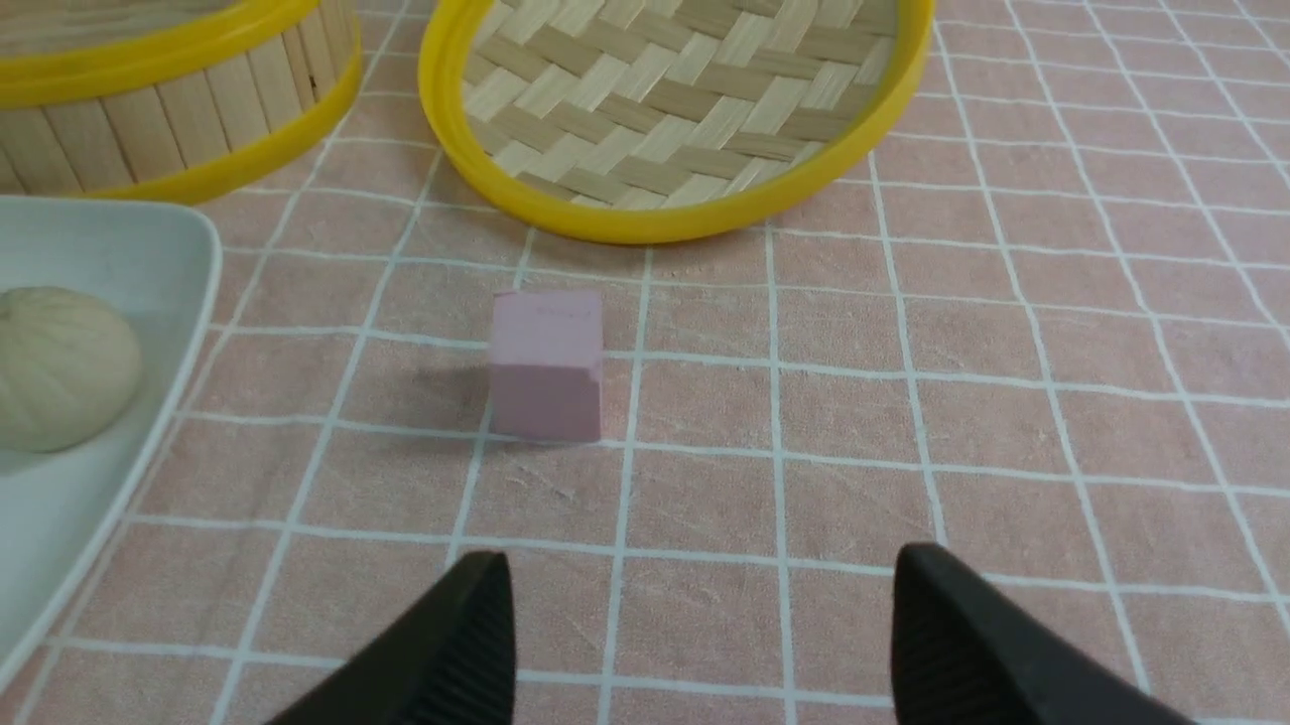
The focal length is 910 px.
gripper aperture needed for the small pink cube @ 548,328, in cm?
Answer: Around 3 cm, I'd say.
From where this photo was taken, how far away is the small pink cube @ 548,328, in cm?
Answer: Roughly 28 cm from the viewpoint.
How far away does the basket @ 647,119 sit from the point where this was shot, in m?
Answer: The basket @ 647,119 sits about 0.40 m away.
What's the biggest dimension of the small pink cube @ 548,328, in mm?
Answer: Somewhere around 48 mm.
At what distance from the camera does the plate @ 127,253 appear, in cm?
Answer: Its depth is about 33 cm.
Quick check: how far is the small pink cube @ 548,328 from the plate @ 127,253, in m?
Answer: Estimated: 0.17 m.
